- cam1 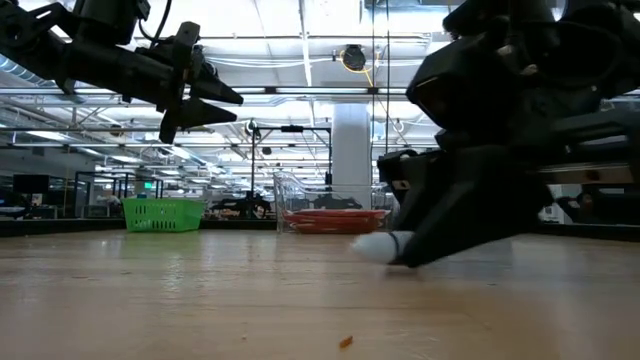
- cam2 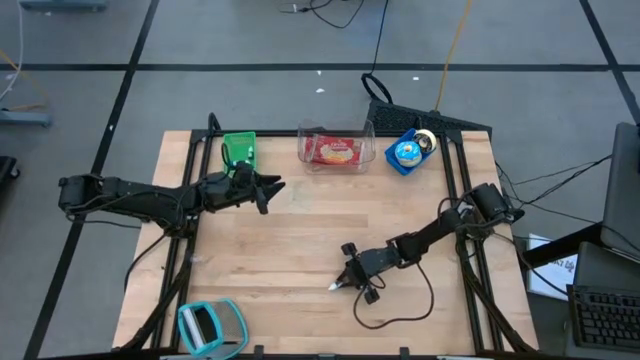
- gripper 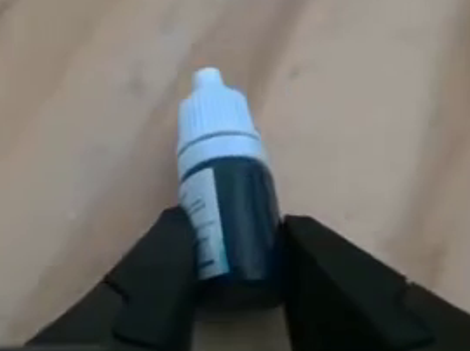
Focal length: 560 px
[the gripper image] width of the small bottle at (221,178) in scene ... 1.8 centimeters.
